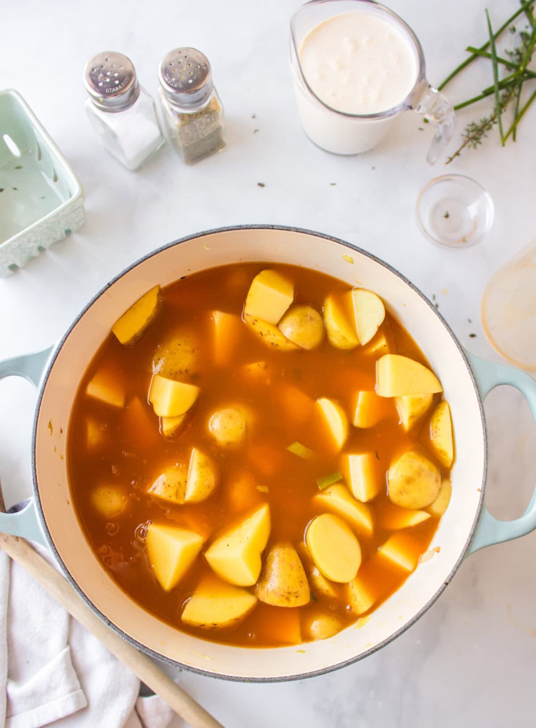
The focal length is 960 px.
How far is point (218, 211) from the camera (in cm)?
61.5
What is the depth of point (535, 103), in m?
0.626
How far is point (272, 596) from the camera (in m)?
0.561
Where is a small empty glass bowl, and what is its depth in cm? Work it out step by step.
Pixel: (454, 211)
Opposite edges: (417, 197), (491, 226)
Size in pixels = sqrt((491 - 417)^2 + (226 - 197)^2) = 79 px
Actual size: about 5.2 cm
Distance from the camera = focal length * actual size / size in pixels = 960 * 5.2 / 79 = 63.2 cm
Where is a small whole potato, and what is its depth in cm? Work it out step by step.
Pixel: (413, 480)
Opposite edges: (412, 508), (414, 450)
Size in pixels = sqrt((414 - 412)^2 + (508 - 450)^2) = 58 px
Actual size: about 3.4 cm
Distance from the camera = focal length * actual size / size in pixels = 960 * 3.4 / 58 = 56.3 cm
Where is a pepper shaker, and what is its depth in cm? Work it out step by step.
Pixel: (190, 105)
Opposite edges: (179, 48), (201, 158)
Size in pixels = sqrt((201 - 179)^2 + (158 - 48)^2) = 112 px
Actual size: about 6.8 cm
Distance from the camera = focal length * actual size / size in pixels = 960 * 6.8 / 112 = 58.3 cm
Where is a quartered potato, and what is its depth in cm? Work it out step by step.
Pixel: (241, 549)
Opposite edges: (223, 578), (268, 506)
Size in pixels = sqrt((268 - 223)^2 + (578 - 506)^2) = 85 px
Actual size: about 4.9 cm
Distance from the camera = focal length * actual size / size in pixels = 960 * 4.9 / 85 = 55.3 cm
